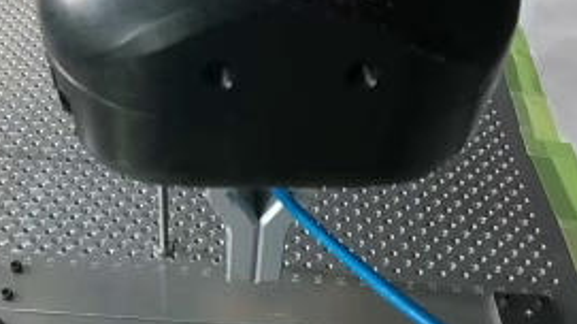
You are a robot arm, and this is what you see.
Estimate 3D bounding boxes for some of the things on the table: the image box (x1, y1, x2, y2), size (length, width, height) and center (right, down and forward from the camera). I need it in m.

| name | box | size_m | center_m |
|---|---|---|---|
| thin metal rod | [158, 185, 172, 258] | [0.030, 0.009, 0.054] | [-0.109, 0.056, 0.567] |

